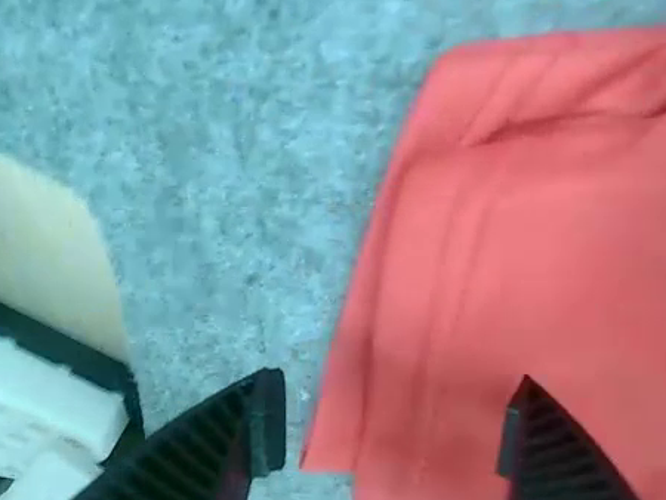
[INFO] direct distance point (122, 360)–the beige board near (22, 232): 4.0 centimetres
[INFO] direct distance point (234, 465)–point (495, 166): 6.9 centimetres
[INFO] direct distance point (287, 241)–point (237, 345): 3.1 centimetres
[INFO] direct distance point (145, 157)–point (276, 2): 4.2 centimetres
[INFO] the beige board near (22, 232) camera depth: 15.3 centimetres
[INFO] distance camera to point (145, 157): 13.4 centimetres
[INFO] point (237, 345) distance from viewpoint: 15.4 centimetres
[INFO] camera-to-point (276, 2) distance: 11.3 centimetres
